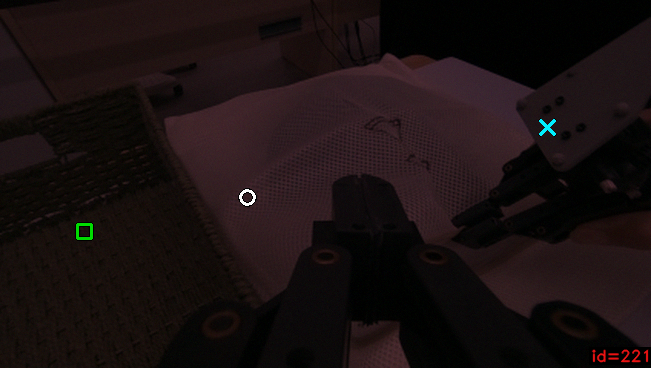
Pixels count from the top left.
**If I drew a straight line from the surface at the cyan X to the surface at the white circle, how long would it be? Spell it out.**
Twenty-three centimetres.

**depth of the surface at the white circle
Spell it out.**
Thirty centimetres.

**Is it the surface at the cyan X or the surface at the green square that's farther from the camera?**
The surface at the green square.

